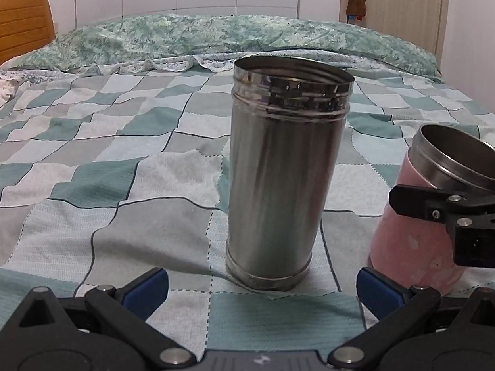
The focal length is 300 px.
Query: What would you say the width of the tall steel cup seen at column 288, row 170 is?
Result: About 2.3 in, judging by the image.
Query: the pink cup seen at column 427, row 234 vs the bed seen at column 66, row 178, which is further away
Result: Farther: the bed
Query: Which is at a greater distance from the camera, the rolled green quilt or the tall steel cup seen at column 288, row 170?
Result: I think the rolled green quilt.
